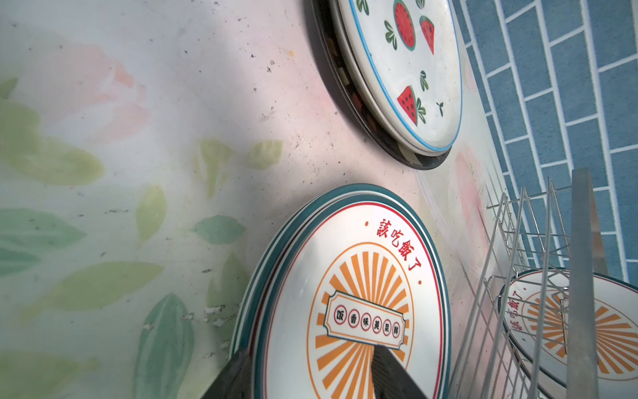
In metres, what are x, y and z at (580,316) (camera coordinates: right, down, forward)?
(0.205, 0.085, 0.183)

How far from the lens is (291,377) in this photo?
120 millimetres

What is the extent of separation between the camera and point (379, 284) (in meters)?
0.18

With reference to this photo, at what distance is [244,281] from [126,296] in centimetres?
5.4

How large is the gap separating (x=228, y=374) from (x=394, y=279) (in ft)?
0.50

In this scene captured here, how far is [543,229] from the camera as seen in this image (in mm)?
518

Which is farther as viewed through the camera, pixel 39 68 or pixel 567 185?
pixel 567 185

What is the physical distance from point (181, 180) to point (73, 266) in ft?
0.17

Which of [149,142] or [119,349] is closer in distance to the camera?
[119,349]

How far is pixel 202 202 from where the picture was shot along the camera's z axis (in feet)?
0.40

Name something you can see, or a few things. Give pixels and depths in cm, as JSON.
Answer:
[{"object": "top sunburst plate", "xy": [346, 282], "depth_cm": 15.8}]

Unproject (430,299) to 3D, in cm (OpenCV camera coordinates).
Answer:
(10.0, 8.5, 20.7)

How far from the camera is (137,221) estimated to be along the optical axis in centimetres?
10.3

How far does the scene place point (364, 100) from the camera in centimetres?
18.0

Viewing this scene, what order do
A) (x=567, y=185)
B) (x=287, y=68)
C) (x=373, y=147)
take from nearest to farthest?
1. (x=287, y=68)
2. (x=373, y=147)
3. (x=567, y=185)

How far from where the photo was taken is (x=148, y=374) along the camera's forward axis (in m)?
0.10

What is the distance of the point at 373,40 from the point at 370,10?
21 millimetres

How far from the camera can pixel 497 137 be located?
49.4 centimetres
